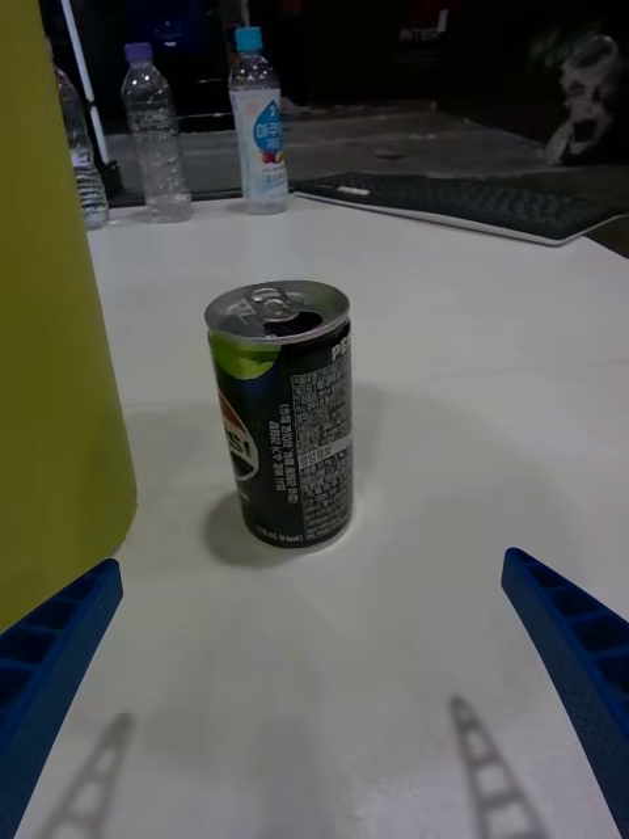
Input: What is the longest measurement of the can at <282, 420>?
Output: 11.3cm
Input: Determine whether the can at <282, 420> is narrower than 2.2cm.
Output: no
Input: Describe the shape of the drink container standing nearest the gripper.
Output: It is an upright cylinder with a slightly narrowed top and bottom.
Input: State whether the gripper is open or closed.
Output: Open, fingers spread apart
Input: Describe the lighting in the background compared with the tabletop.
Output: Dark background, brighter tabletop
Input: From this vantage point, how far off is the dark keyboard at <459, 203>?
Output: 62.5cm
